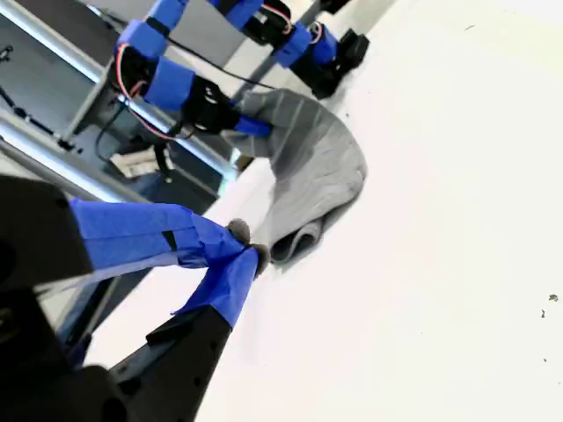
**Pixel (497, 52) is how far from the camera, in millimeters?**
298 millimeters.

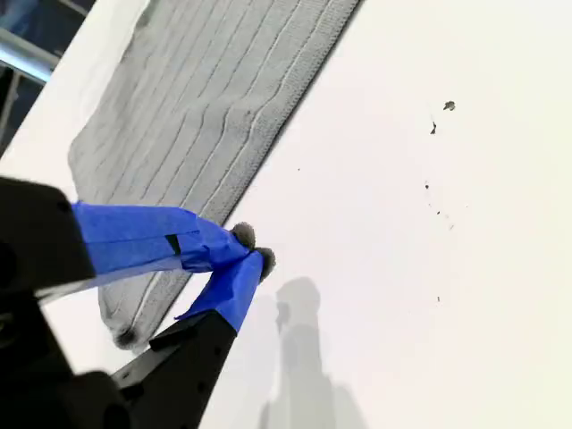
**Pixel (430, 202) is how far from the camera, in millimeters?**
127 millimeters.

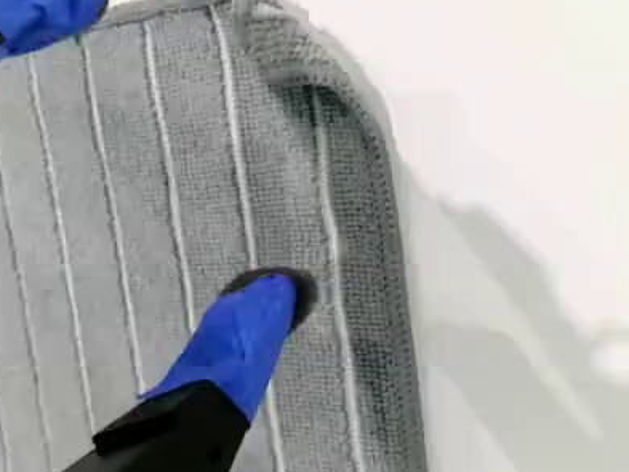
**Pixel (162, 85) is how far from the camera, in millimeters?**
200 millimeters.

